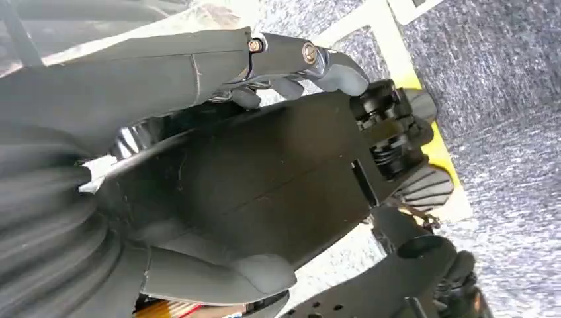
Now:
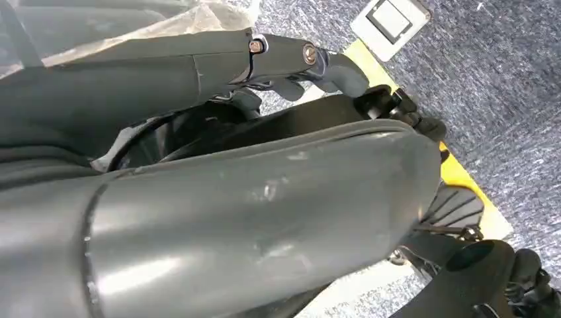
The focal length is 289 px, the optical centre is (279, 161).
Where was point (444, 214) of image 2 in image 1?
[417, 189]
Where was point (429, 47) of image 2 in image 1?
[451, 19]
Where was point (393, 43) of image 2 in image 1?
[416, 5]
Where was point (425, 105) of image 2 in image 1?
[429, 81]
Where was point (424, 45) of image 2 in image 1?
[447, 16]
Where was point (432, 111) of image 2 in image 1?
[434, 89]
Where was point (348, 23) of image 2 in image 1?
out of view
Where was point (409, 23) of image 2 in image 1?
out of view
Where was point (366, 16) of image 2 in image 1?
out of view
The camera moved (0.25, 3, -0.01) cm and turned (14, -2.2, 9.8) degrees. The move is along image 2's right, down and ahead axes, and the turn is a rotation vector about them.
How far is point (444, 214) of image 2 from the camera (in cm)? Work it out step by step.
Match in image 1: (417, 189)
Lens distortion: small
Corrected for the turn = (417, 189) rotated by (-14, 2.2, -9.8) degrees = (447, 237)
Shift in y = 237 - 214 = 23 px
Pixels from centre = 237 - 161 = 76 px
Depth = (focal length * move down - pixels from centre * move ahead) / shift = (289 * 3 - 76 * (-0.01)) / 23 = (867 - (-0.76)) / 23 = 867.76 / 23 = 37.7 cm
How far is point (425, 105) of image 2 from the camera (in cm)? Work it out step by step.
Match in image 1: (429, 81)
Lens distortion: small
Corrected for the turn = (429, 81) rotated by (-14, 2.2, -9.8) degrees = (426, 128)
Shift in y = 128 - 105 = 23 px
Pixels from centre = 128 - 161 = -33 px
Depth = (focal length * move down - pixels from centre * move ahead) / shift = (289 * 3 - (-33) * (-0.01)) / 23 = (867 - 0.33) / 23 = 866.67 / 23 = 37.7 cm
